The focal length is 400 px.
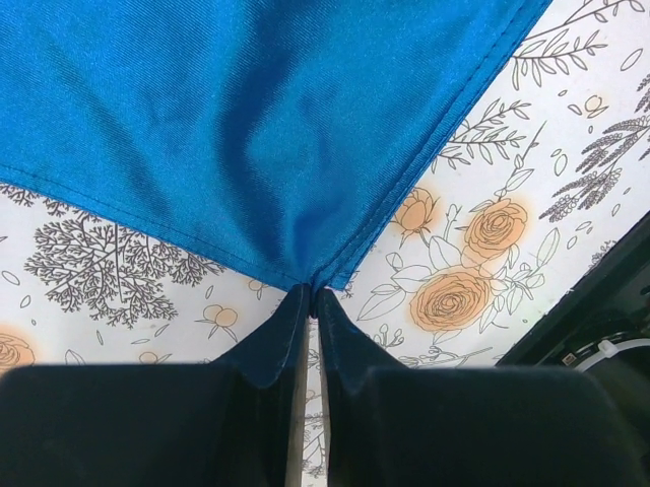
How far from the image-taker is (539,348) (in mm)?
217

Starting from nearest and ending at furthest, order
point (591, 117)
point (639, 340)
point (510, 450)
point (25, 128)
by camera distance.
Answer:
point (510, 450), point (25, 128), point (591, 117), point (639, 340)

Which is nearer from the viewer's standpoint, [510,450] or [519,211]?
[510,450]

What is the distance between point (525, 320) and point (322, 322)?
14.4 cm

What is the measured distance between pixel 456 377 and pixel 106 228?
14.4cm

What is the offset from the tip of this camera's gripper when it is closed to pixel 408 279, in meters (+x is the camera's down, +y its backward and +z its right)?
(-0.004, -0.027, 0.042)

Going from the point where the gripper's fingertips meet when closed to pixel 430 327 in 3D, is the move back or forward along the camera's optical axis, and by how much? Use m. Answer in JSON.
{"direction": "forward", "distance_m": 0.046}

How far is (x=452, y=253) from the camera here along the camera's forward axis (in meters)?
0.171

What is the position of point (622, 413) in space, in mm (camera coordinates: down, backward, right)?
(76, -180, 139)

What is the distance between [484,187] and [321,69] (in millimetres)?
79

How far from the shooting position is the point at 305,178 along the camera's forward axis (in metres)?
0.143

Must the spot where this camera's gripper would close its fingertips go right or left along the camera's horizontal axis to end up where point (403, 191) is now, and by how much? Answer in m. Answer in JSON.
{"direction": "right", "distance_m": 0.034}

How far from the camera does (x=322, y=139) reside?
5.35 inches

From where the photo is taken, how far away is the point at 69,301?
0.161 metres

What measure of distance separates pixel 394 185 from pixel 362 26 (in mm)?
55

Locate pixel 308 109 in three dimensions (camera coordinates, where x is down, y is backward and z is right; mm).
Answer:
(-45, -130, -3)

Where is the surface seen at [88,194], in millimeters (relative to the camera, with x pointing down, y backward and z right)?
(-18, -136, -78)

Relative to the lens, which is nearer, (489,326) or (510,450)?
(510,450)

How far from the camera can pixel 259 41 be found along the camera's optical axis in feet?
0.381

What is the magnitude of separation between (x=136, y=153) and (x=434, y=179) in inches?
4.17

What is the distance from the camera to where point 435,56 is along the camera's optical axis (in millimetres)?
124

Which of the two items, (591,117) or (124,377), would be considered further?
(591,117)

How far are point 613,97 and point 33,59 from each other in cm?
19.0

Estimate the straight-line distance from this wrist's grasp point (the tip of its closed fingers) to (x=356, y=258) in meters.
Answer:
0.026

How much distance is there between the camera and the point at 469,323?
0.198m

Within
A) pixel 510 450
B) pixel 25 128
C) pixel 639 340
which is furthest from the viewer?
pixel 639 340

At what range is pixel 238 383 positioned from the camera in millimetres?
33
